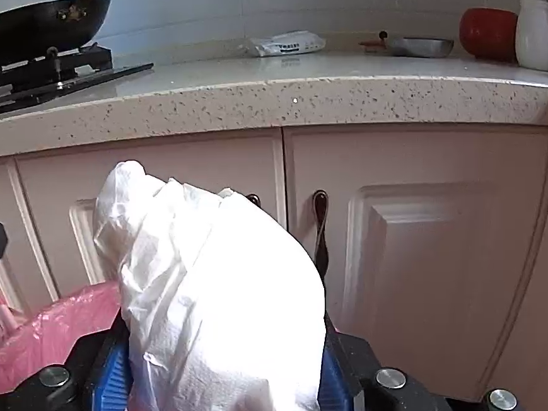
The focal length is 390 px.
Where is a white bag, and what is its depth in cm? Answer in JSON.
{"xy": [218, 315], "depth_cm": 9.0}
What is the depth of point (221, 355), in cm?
8.6
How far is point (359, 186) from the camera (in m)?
0.35
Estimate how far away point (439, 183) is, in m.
0.33
